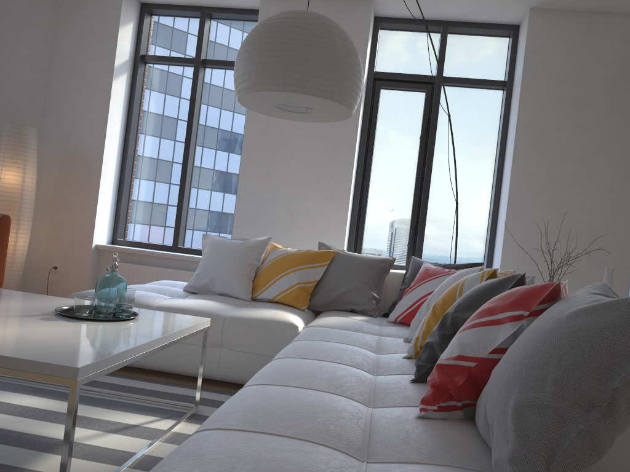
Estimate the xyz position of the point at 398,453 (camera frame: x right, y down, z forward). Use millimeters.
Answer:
(186, 481, 1206)

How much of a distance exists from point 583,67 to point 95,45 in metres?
4.29

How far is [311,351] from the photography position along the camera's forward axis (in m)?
2.14

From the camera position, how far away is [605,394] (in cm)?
96

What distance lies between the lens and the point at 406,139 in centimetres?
511

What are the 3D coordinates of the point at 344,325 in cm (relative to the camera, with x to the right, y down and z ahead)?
(16, 48, 294)

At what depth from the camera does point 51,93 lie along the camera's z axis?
5.10 metres

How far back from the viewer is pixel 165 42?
17.9 ft

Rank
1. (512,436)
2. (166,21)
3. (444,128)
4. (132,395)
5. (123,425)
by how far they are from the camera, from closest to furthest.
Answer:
(512,436) → (123,425) → (132,395) → (444,128) → (166,21)

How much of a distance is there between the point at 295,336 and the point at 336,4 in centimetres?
318

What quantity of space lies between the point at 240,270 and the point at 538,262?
249 centimetres

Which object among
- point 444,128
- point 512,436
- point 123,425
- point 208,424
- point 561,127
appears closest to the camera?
point 512,436

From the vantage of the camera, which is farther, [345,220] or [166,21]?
[166,21]

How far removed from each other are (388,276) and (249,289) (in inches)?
37.3

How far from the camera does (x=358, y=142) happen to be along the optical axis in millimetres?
4955

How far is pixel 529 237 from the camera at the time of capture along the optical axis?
14.7ft

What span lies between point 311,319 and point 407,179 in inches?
86.9

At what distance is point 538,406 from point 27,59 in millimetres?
5385

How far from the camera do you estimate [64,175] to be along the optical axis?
199 inches

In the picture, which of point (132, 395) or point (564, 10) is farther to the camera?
point (564, 10)

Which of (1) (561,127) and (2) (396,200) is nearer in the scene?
(1) (561,127)

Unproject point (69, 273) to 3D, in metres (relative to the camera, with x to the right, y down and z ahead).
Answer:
(-2.26, 0.35, 5.03)

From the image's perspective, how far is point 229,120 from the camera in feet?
17.5
